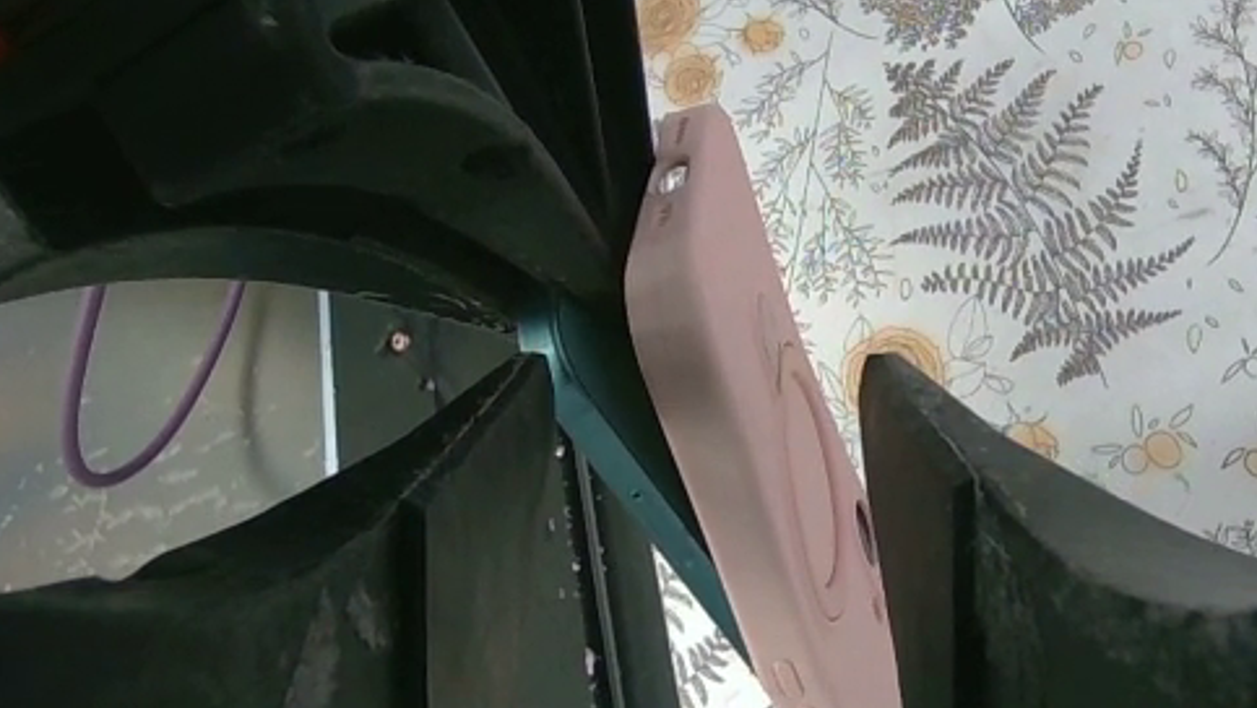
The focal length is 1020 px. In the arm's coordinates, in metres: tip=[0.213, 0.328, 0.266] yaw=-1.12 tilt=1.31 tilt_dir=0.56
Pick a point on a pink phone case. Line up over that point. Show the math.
Pink phone case: at (766, 472)
Spot straight below the gripper: (707, 389)
Gap right in the image ≈ 0.001 m
Gap up in the image ≈ -0.007 m
Image right, in the arm's axes = (cos(yaw), sin(yaw)) = (cos(-1.12), sin(-1.12)) = (0.436, -0.900)
Image up, in the arm's axes = (-sin(yaw), cos(yaw)) = (0.900, 0.436)
Move = gap right × image right + gap up × image up = 0.001 × (0.436, -0.900) + (-0.007) × (0.900, 0.436) = (-0.006, -0.004) m
Goal = tip + move = (0.213, 0.328) + (-0.006, -0.004) = (0.207, 0.324) m
Distance to move = √((-0.006)² + (-0.004)²) = 0.007 m
Lined up already (within 0.02 m)? 0.007 < 0.02, so yes
